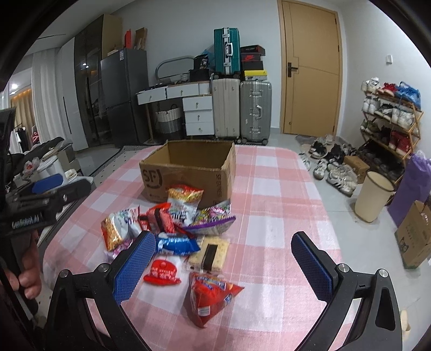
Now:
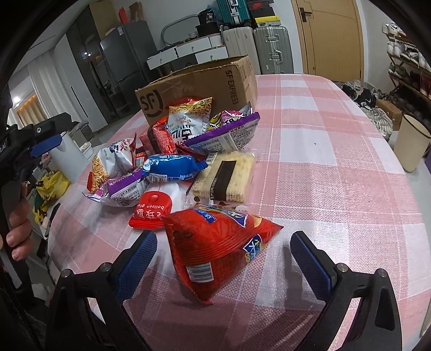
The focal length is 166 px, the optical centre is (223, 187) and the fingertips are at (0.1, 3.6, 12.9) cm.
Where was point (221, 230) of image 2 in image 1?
[214, 292]
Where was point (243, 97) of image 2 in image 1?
[225, 193]
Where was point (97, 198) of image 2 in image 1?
[113, 256]
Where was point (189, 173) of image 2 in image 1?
[188, 251]
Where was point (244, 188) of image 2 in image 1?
[222, 264]
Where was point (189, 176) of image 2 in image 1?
[187, 253]
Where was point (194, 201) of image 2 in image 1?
[190, 269]
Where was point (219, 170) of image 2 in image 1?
[207, 250]
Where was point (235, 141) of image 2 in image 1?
[218, 230]
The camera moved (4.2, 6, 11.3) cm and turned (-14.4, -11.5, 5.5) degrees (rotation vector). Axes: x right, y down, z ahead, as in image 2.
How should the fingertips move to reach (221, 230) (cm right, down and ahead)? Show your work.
Match in image 1: (214, 292)
Lens distortion: large, but it mostly cancels out here
Corrected for the turn = (214, 292) rotated by (14.4, 11.5, -5.5) degrees = (254, 240)
Disparity in x = 254 − 221 = 33 px
Pixels from centre = 254 − 223 = 31 px
Depth = (focal length × move right − pixels from centre × move ahead) ÷ disparity = (166 × 4.2 − 31 × 11.3) ÷ 33 = (697.2 − 350.3) ÷ 33 = 346.9 ÷ 33 = 10.5 cm
Right of the camera = (x − centre x) × depth ÷ focal length = (221 − 223) × 10.5 ÷ 166 = -0.1 cm
Down from the camera = (y − centre y) × depth ÷ focal length = (230 − 187) × 10.5 ÷ 166 = 2.7 cm
Offset = (right, down, depth) − fingertips = (-0.1, 2.7, 10.5) − (0.1, 3.6, 12.9) = (-0.2, -0.9, -2.4) cm
Between the fingers? maybe
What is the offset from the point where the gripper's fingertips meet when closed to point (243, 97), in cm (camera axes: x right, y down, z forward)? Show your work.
Match in image 1: (225, 193)
Lens distortion: too large to triangulate
Depth by eye ≈ 23.3 cm
Right of the camera ≈ 3.2 cm
Down from the camera ≈ -14.1 cm
Offset = (right, down, depth) − fingertips = (3.2, -14.1, 23.3) − (0.1, 3.6, 12.9) = (3.1, -17.7, 10.4) cm
Between the fingers? no
